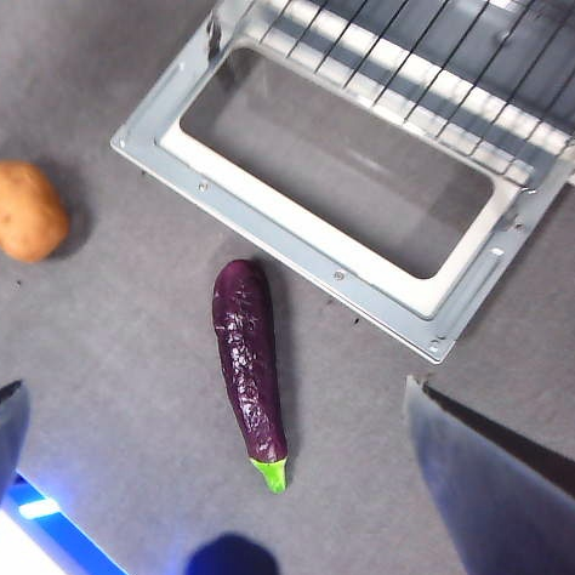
Give an estimate of the overall length of the eggplant @ (243, 318). Measure in centimetres. Answer in JSON.
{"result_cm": 15.5}
How far does the round orange-brown potato @ (22, 212) sit from the eggplant @ (243, 318) in centimetres? Answer in JSON.
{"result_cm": 18.9}
Quick check: width of the eggplant @ (243, 318) in centimetres? Answer in JSON.
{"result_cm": 3.7}
